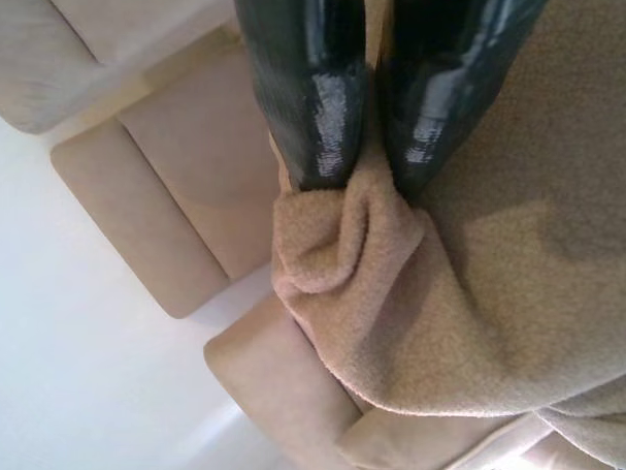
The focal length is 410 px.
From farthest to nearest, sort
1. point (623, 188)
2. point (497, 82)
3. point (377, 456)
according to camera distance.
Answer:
1. point (377, 456)
2. point (623, 188)
3. point (497, 82)

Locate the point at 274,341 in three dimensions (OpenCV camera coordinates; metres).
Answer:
(-0.080, 0.224, 0.865)

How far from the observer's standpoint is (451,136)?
0.215 ft

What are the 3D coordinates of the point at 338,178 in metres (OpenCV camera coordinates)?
(0.005, -0.011, 0.078)

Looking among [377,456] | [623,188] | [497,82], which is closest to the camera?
[497,82]

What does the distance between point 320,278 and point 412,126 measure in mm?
33

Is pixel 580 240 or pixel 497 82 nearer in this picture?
pixel 497 82

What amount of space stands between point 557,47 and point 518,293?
5.0cm

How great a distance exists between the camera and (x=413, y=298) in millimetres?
85

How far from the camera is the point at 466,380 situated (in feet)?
0.270

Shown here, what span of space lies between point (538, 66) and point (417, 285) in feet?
0.164

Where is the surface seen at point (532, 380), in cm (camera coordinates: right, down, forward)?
(4.4, 2.9, 8.1)

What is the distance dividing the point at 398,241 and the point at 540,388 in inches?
1.69

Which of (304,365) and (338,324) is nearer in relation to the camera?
(338,324)

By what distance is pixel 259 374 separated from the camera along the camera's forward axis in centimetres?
85.8

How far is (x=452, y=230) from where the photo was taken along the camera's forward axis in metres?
0.090

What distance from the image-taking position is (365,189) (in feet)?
0.240

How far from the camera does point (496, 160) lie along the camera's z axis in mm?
88

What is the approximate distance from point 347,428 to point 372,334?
915mm

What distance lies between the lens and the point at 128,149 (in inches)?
42.38

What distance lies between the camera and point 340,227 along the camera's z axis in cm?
7.7

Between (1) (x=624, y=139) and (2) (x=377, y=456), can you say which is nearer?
(1) (x=624, y=139)

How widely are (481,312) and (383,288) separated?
0.077 ft
